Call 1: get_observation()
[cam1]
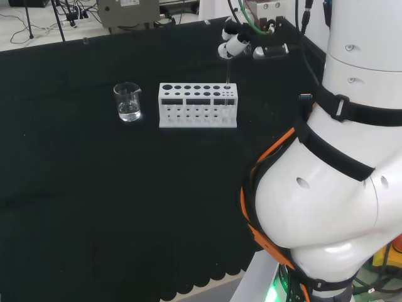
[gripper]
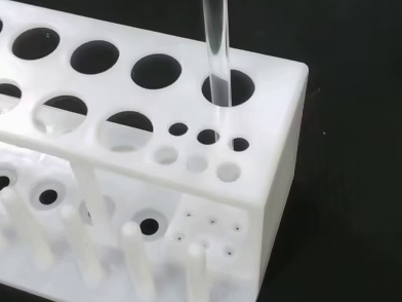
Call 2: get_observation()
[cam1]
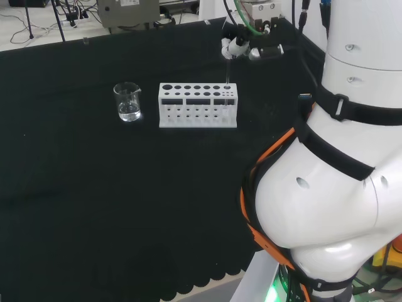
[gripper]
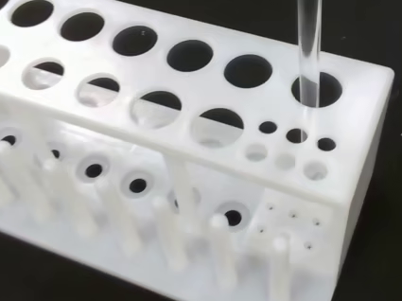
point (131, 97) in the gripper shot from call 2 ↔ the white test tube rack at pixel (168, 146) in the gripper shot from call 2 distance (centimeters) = 3.1
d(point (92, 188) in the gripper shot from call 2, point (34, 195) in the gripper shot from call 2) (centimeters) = 3.5
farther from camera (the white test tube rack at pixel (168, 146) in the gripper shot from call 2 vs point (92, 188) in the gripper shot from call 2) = point (92, 188) in the gripper shot from call 2
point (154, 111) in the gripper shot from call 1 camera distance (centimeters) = 24.7
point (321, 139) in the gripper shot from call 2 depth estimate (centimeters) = 22.9
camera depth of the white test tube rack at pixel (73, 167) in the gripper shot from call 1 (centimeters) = 24.6
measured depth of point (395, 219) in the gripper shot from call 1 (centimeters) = 31.5
